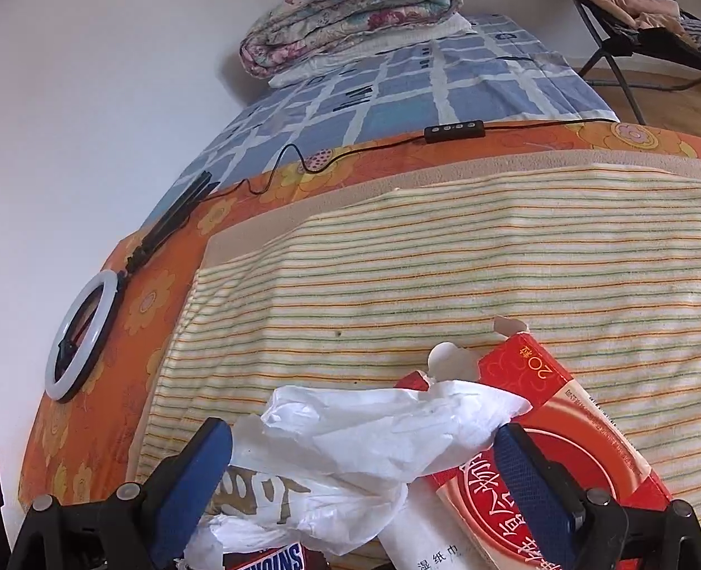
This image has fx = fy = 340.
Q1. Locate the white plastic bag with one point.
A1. 358,445

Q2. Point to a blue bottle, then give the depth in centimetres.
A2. not in frame

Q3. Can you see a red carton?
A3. yes

